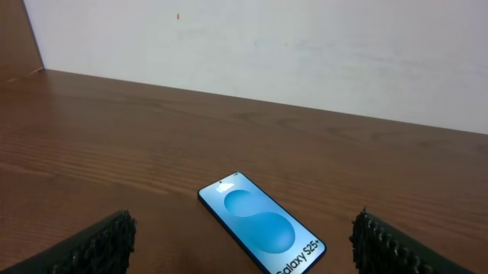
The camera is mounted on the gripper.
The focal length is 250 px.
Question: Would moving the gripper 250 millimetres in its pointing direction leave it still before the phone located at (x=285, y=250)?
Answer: nope

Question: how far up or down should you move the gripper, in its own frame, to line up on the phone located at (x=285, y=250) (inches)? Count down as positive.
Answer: +6.0

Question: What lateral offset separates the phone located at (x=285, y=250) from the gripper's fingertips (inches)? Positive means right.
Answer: +1.7

